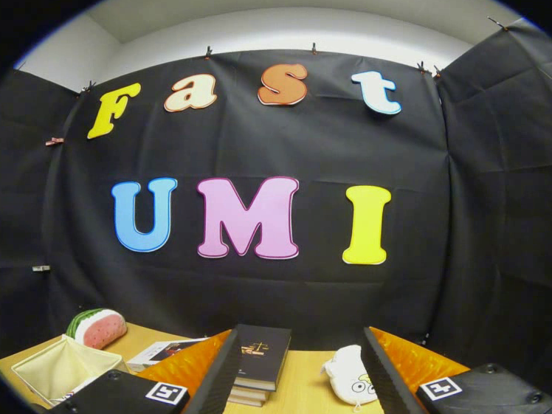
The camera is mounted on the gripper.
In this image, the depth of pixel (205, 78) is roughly 93.8 cm.
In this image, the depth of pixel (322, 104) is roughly 89.3 cm.
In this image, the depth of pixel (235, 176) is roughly 87.4 cm.
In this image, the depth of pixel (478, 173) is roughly 68.6 cm.
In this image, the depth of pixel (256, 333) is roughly 57.7 cm.
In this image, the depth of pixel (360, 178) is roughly 85.0 cm.
